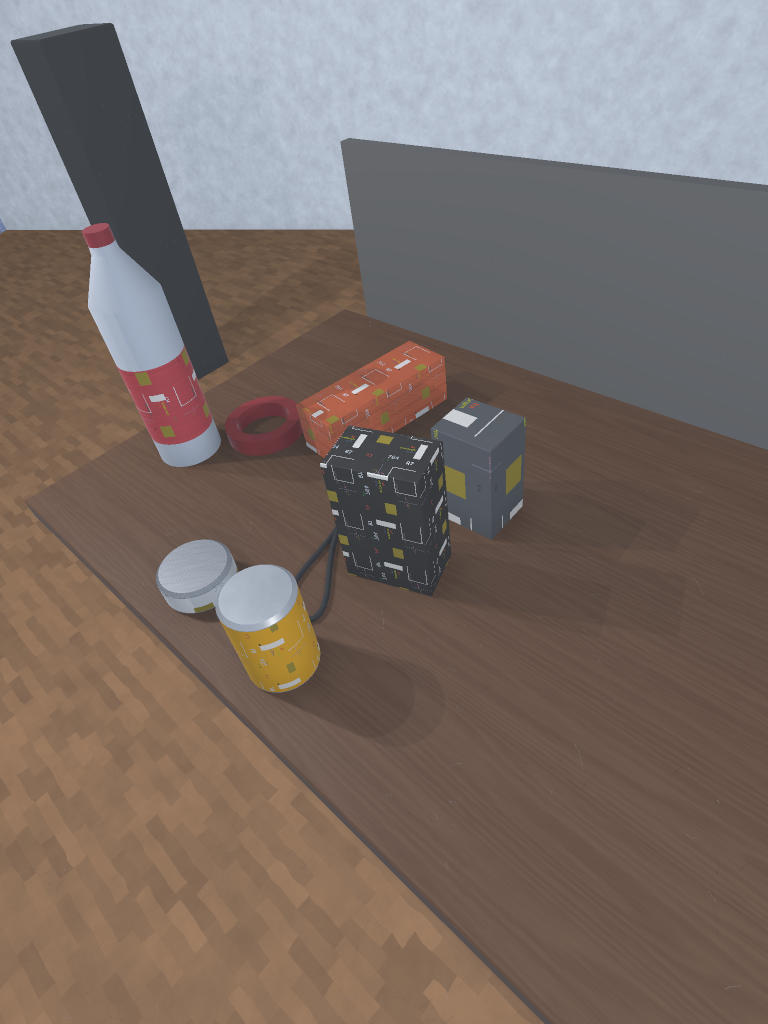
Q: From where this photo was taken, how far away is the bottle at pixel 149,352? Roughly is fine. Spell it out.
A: seven hundred forty-nine millimetres
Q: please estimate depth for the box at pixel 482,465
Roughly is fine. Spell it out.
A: six hundred thirty-one millimetres
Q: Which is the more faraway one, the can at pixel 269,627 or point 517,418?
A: point 517,418
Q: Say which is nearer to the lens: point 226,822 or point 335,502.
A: point 335,502
